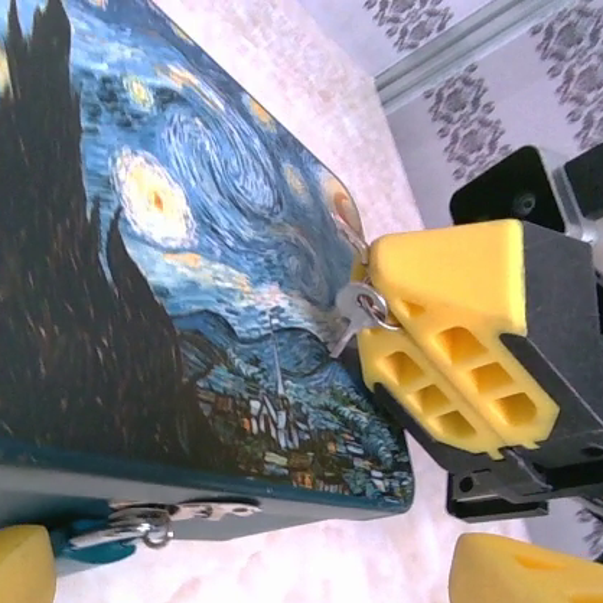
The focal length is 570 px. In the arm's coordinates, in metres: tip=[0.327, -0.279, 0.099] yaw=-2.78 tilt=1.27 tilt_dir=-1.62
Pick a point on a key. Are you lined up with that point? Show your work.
Key: at (358, 306)
Going straight down, the gripper lands at: (206, 567)
Error right in the image ≈ 0.028 m
Error up in the image ≈ 0.066 m
Image right, in the arm's axes = (cos(yaw), sin(yaw)) = (cos(-2.78), sin(-2.78)) = (-0.935, -0.354)
Image up, in the arm's axes = (-sin(yaw), cos(yaw)) = (0.354, -0.935)
Move = error right * image right + error up * image up = 0.028 * (-0.935, -0.354) + 0.066 * (0.354, -0.935) = (-0.003, -0.072) m
Goal = tip + move = (0.327, -0.279) + (-0.003, -0.072) = (0.324, -0.351) m
Distance to move = sqrt((-0.003)^2 + (-0.072)^2) = 0.072 m
Lined up (within 0.02 m)? 0.072 >= 0.02, so no
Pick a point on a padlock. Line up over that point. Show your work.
Padlock: at (103, 533)
Going straight down, the gripper lands at: (206, 567)
Error right in the image ≈ -0.001 m
Error up in the image ≈ 0.011 m
Image right, in the arm's axes = (cos(yaw), sin(yaw)) = (cos(-2.78), sin(-2.78)) = (-0.935, -0.354)
Image up, in the arm's axes = (-sin(yaw), cos(yaw)) = (0.354, -0.935)
Move = error right * image right + error up * image up = -0.001 * (-0.935, -0.354) + 0.011 * (0.354, -0.935) = (0.005, -0.010) m
Goal = tip + move = (0.327, -0.279) + (0.005, -0.010) = (0.332, -0.289) m
Distance to move = sqrt(0.005^2 + (-0.010)^2) = 0.011 m
Lined up before the move (within 0.02 m)? 0.011 < 0.02, so yes
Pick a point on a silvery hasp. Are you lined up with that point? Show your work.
Silvery hasp: at (194, 512)
Going straight down, the gripper lands at: (206, 567)
Error right in the image ≈ 0.012 m (measured parallel to the ground, though from here the point appears left of the landing spot)
Error up in the image ≈ 0.017 m
Image right, in the arm's axes = (cos(yaw), sin(yaw)) = (cos(-2.78), sin(-2.78)) = (-0.935, -0.354)
Image up, in the arm's axes = (-sin(yaw), cos(yaw)) = (0.354, -0.935)
Move = error right * image right + error up * image up = 0.012 * (-0.935, -0.354) + 0.017 * (0.354, -0.935) = (-0.005, -0.020) m
Goal = tip + move = (0.327, -0.279) + (-0.005, -0.020) = (0.322, -0.299) m
Distance to move = sqrt((-0.005)^2 + (-0.020)^2) = 0.021 m
Lined up (within 0.02 m)? 0.021 >= 0.02, so no
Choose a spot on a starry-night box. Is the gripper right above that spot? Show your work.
Starry-night box: at (87, 261)
Going straight down, the gripper lands at: (206, 567)
Error right in the image ≈ -0.037 m
Error up in the image ≈ 0.044 m
Image right, in the arm's axes = (cos(yaw), sin(yaw)) = (cos(-2.78), sin(-2.78)) = (-0.935, -0.354)
Image up, in the arm's axes = (-sin(yaw), cos(yaw)) = (0.354, -0.935)
Move = error right * image right + error up * image up = -0.037 * (-0.935, -0.354) + 0.044 * (0.354, -0.935) = (0.050, -0.028) m
Goal = tip + move = (0.327, -0.279) + (0.050, -0.028) = (0.377, -0.307) m
Distance to move = sqrt(0.050^2 + (-0.028)^2) = 0.057 m
Lined up (within 0.02 m)? 0.057 >= 0.02, so no
